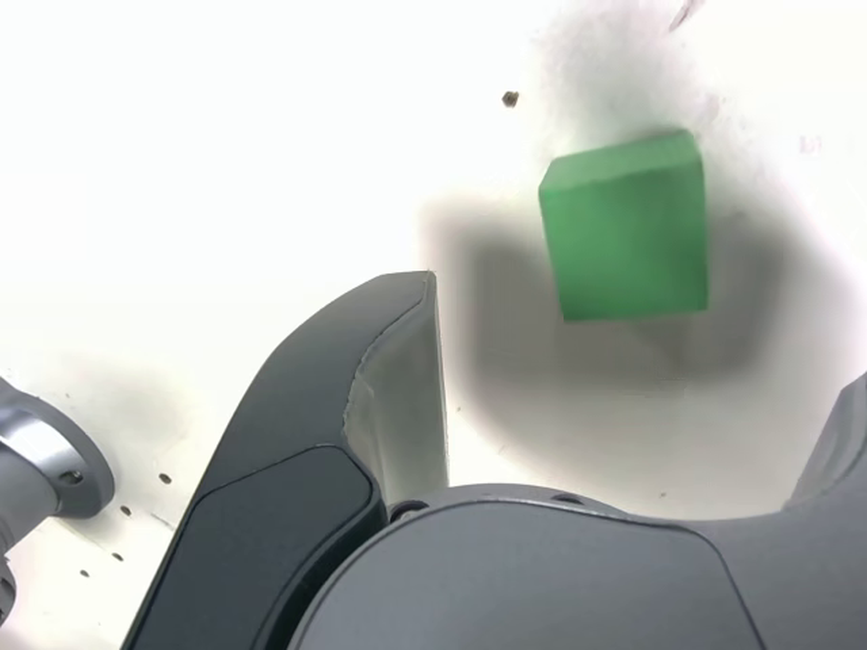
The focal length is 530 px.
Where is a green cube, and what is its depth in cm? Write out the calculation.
Location: (626, 224)
Endpoints: (545, 235), (706, 217)
Size in pixels = √((706 - 545)² + (235 - 217)²) = 162 px
Real size ≈ 3.9 cm
Depth = focal length · real size / size in pixels = 530 · 3.9 / 162 = 12.8 cm
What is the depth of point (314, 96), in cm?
18.6
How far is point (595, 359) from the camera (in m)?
0.202
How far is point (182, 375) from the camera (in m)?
0.281
